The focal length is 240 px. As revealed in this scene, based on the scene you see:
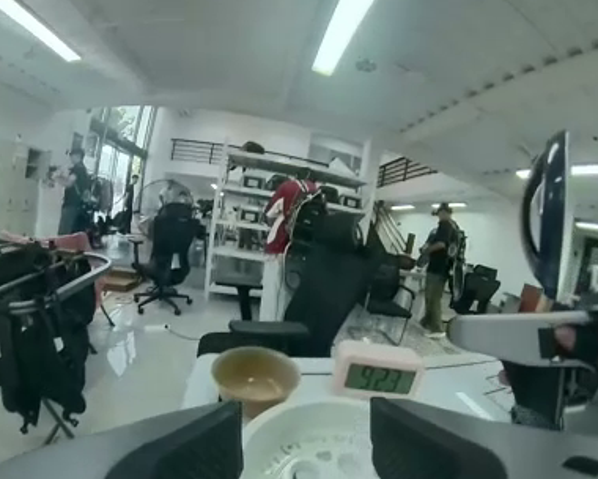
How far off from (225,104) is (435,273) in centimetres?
364.7

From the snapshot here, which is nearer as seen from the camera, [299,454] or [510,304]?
[299,454]

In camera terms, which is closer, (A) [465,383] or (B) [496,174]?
(A) [465,383]

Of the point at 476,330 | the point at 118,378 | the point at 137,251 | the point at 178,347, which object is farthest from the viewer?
the point at 137,251

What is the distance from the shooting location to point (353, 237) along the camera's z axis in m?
0.924

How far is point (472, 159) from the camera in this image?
366.3cm

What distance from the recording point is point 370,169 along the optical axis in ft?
11.853

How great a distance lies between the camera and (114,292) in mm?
2391

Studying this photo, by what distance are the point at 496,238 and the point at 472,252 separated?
2.038 feet

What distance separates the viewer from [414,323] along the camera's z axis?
316.1cm

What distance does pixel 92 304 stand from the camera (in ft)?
2.016

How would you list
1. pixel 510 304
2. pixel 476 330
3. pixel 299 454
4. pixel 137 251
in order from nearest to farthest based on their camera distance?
pixel 476 330 < pixel 299 454 < pixel 137 251 < pixel 510 304

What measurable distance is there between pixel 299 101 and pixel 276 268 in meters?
2.577

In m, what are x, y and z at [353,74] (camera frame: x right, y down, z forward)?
(0.588, -1.892, 2.494)

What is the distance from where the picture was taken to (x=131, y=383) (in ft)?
3.695

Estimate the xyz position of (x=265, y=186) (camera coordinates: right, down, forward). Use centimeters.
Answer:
(-42.2, -66.8, 301.2)

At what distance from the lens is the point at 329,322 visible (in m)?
0.888

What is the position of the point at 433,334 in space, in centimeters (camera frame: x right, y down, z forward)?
(187.7, 125.8, 281.4)

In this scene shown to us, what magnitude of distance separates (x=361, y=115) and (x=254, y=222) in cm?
224.8

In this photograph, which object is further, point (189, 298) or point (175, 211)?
point (189, 298)

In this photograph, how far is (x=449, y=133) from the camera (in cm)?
311.6

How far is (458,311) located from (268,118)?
3.937m

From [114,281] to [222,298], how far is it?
4.663 ft
